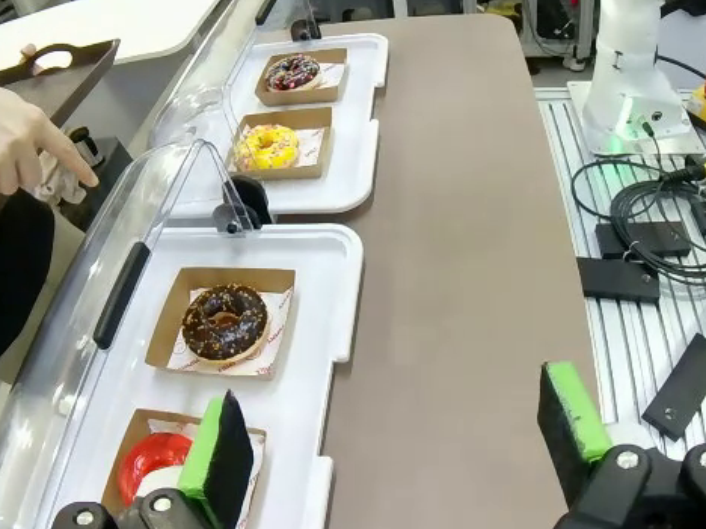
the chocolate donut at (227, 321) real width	92 millimetres
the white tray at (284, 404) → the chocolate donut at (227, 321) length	115 millimetres
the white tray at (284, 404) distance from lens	497 millimetres
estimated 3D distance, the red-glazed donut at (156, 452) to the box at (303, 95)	602 millimetres
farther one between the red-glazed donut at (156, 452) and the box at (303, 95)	the box
